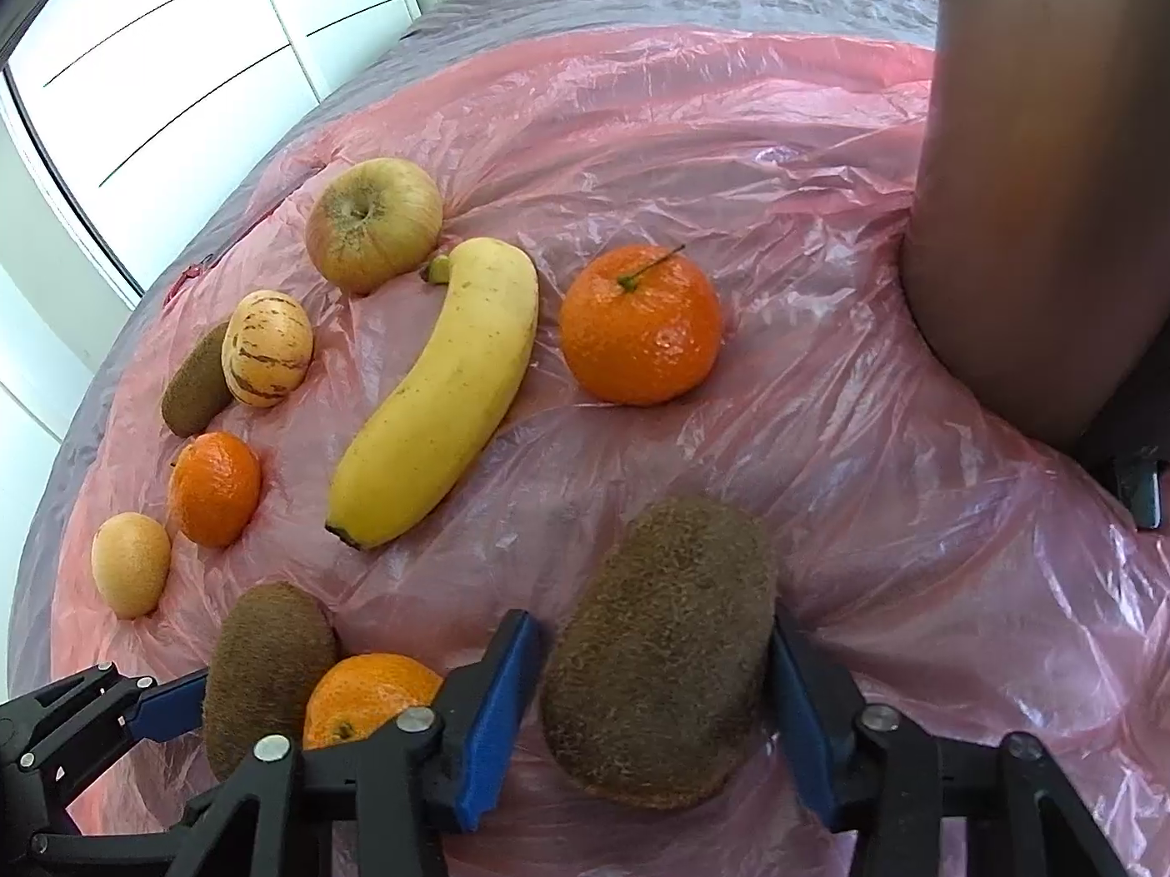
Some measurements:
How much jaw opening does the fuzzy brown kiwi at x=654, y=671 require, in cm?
4.1 centimeters.
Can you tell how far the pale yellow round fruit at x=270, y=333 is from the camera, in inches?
6.6 inches.
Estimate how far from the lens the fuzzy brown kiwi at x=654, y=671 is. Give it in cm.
9.0 centimeters.
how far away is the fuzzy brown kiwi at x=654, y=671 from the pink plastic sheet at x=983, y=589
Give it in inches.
2.8 inches.
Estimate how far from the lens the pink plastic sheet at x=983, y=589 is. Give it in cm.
9.0 centimeters.
